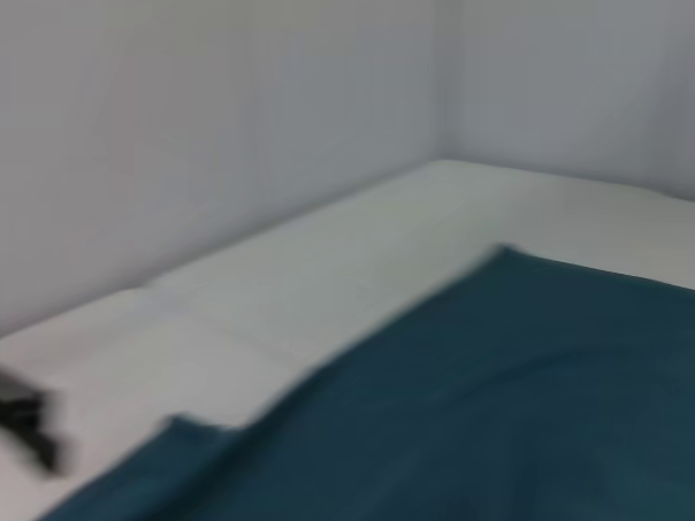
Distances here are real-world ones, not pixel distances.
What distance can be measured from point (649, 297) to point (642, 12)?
0.444m

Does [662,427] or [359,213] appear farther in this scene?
[359,213]

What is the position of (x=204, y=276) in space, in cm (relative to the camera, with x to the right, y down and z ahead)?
(-18.6, 2.1, 91.3)

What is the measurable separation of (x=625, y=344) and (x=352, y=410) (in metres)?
0.258

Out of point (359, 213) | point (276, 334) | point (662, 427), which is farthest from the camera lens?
point (359, 213)

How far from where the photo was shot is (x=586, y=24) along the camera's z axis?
1.004 metres

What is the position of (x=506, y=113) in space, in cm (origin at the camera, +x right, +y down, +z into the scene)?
(26.7, -24.7, 116.8)

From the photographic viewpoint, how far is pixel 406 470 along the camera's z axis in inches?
20.18

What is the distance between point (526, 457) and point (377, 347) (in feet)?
0.676

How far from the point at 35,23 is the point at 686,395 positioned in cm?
72.3

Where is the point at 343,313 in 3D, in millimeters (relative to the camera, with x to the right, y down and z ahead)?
(-4, 58, 768)

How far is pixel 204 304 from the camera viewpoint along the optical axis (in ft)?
2.737

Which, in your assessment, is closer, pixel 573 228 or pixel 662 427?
pixel 662 427

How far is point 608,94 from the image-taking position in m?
1.018

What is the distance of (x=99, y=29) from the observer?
791 mm

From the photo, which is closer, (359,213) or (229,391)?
(229,391)

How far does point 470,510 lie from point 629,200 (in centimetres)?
64.9

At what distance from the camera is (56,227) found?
0.828m

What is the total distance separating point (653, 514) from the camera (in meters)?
0.449

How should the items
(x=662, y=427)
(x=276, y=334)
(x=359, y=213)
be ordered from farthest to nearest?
(x=359, y=213), (x=276, y=334), (x=662, y=427)

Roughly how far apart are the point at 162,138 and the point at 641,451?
65.2 cm

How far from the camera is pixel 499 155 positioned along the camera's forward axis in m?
1.210

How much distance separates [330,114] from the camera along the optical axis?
3.490 ft
